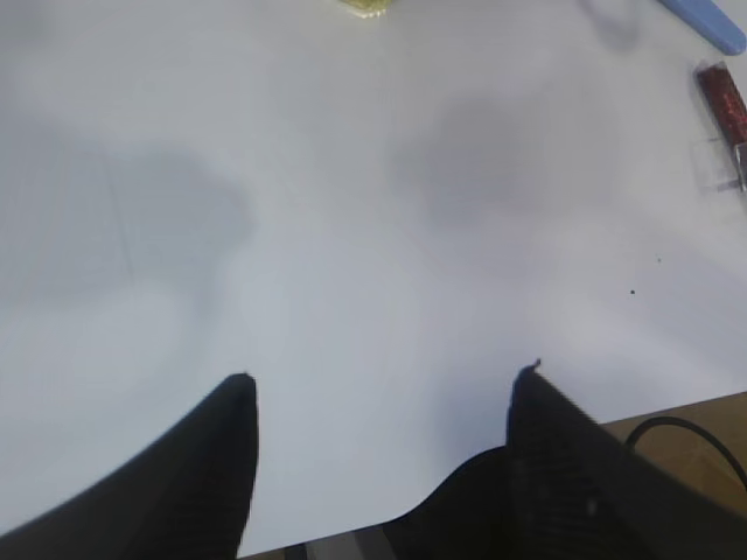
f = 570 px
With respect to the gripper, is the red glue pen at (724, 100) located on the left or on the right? Right, as far as I can tell.
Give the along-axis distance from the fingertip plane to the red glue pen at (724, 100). Looks like 0.230 metres.
